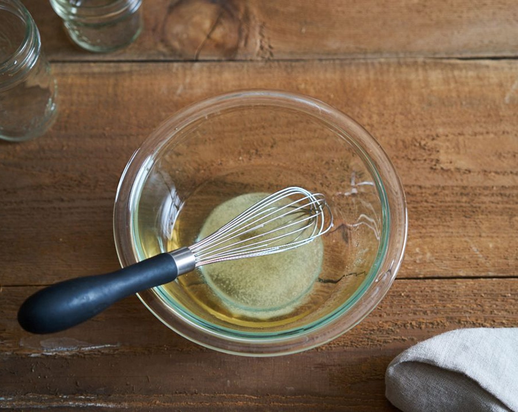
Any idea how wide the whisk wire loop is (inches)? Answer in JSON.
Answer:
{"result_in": 1.5}
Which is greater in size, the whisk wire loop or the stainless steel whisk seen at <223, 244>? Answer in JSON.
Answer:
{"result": "stainless steel whisk"}
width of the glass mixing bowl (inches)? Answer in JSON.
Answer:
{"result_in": 8.1}
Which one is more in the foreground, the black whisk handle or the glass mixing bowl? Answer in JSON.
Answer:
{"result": "black whisk handle"}
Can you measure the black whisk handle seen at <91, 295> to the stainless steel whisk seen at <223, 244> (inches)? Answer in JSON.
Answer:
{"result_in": 5.4}
